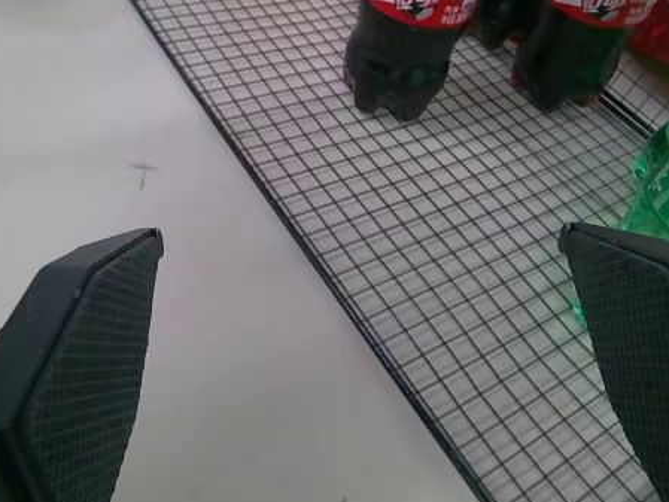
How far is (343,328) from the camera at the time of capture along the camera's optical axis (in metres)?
0.26

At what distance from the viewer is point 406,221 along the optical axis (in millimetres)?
304

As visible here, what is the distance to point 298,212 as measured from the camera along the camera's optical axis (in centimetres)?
29.1

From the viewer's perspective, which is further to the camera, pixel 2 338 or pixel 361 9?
pixel 361 9

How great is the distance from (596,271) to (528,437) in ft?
0.56

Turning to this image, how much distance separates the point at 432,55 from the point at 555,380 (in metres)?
0.17

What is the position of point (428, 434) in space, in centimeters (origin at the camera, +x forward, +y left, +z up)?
(23.7, -3.7, -7.1)

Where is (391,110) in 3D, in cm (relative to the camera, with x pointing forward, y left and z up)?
(34.8, -3.4, 8.4)

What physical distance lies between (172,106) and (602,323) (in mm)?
276

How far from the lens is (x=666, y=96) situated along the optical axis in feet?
1.36

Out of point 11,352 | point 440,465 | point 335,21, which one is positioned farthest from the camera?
point 335,21

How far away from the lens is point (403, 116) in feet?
1.14

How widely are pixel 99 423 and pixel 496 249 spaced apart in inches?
10.22

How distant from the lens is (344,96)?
355 mm

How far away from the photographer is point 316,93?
1.154 feet

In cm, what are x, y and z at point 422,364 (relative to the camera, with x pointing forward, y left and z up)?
(25.5, -3.7, -4.8)

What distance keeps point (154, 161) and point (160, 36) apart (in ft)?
0.36

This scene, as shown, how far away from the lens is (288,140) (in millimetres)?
321

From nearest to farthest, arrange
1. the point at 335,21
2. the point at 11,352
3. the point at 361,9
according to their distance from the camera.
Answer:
the point at 11,352
the point at 361,9
the point at 335,21

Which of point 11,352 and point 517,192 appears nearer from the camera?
point 11,352

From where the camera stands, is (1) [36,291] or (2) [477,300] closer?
(1) [36,291]

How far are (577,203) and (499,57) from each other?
0.449ft

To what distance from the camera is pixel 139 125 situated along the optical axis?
11.91 inches
